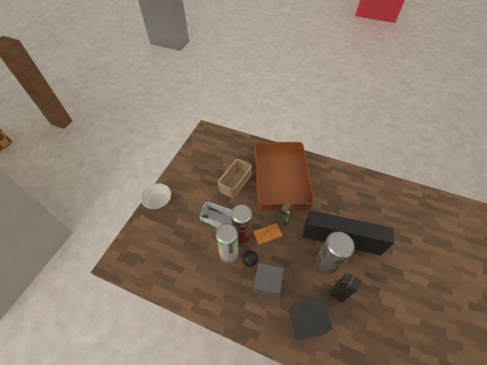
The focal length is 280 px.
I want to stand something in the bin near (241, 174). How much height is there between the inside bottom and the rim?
around 4 centimeters

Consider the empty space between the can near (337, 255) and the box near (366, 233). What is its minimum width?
around 2 centimeters

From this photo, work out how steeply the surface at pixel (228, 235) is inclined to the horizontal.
around 0°

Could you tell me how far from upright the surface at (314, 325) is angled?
around 90°

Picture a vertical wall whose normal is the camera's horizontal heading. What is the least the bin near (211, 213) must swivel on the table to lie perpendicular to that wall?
around 68°

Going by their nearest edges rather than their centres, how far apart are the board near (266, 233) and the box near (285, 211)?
around 1 centimeter

